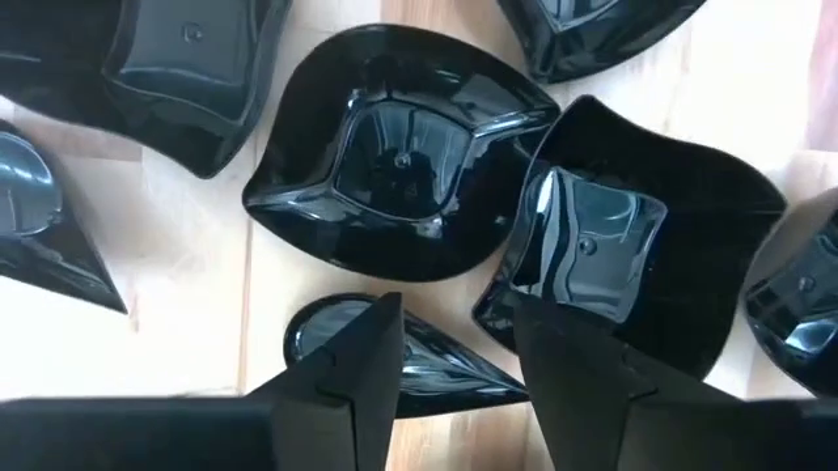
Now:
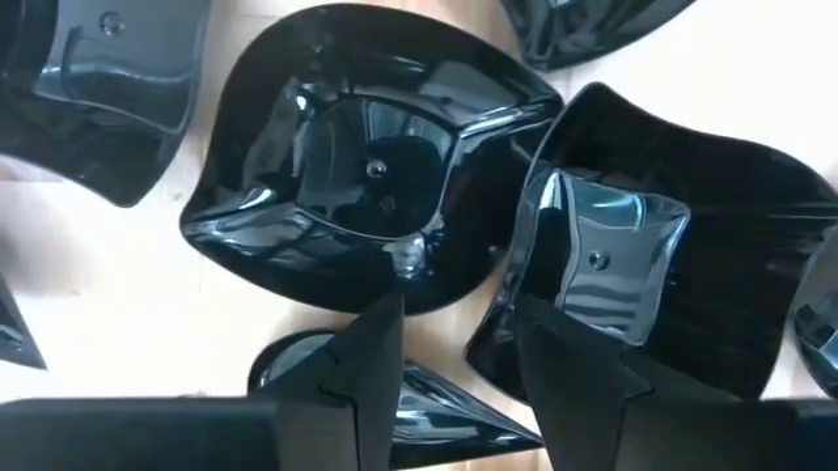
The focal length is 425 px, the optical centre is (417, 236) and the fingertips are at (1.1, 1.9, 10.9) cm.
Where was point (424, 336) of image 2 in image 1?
[439, 300]
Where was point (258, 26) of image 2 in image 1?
[317, 39]
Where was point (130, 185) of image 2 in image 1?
[207, 162]
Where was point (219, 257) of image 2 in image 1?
[271, 225]
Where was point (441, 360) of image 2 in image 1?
[452, 321]
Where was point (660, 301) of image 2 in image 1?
[640, 284]
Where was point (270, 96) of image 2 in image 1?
[323, 96]
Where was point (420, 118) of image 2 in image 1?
[446, 119]
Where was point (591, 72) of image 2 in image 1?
[584, 85]
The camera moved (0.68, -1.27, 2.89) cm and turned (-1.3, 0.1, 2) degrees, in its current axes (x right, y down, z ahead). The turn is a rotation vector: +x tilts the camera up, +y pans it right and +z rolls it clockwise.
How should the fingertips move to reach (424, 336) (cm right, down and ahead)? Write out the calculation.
In image 1: (439, 300)
Lens distortion: small
Without the rotation = (439, 300) rotated by (1.3, -0.1, -2) degrees = (440, 289)
Shift in y = 289 - 336 = -47 px
Pixels from centre = 289 - 236 = 53 px
Depth = (focal length * move down - pixels from centre * move ahead) / shift = (425 * (-1.27) - 53 * 2.89) / (-47) = (-539.75 - 153.17) / (-47) = -692.92 / (-47) = 14.7 cm
Right of the camera = (x - centre x) * depth / focal length = (424 - 417) * 14.7 / 425 = 0.2 cm
Down from the camera = (y - centre y) * depth / focal length = (336 - 236) * 14.7 / 425 = 3.5 cm
Offset = (right, down, depth) - fingertips = (0.2, 3.5, 14.7) - (1.1, 1.9, 10.9) = (-0.9, 1.6, 3.8) cm
Would closing now pinch that exact spot? no
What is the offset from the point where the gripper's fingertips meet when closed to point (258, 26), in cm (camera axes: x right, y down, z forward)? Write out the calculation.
In image 1: (317, 39)
Lens distortion: small
Without the rotation = (317, 39) rotated by (1.3, -0.1, -2) degrees = (308, 31)
Shift in x = 308 - 258 = 50 px
Pixels from centre = 308 - 417 = -109 px
Depth = (focal length * move right - pixels from centre * move ahead) / shift = (425 * 0.68 - (-109) * 2.89) / 50 = (289 - (-315.01)) / 50 = 604.01 / 50 = 12.1 cm
Right of the camera = (x - centre x) * depth / focal length = (258 - 417) * 12.1 / 425 = -4.5 cm
Down from the camera = (y - centre y) * depth / focal length = (26 - 236) * 12.1 / 425 = -6.0 cm
Offset = (right, down, depth) - fingertips = (-4.5, -6.0, 12.1) - (1.1, 1.9, 10.9) = (-5.6, -7.9, 1.2) cm
Would closing now pinch that exact spot? no
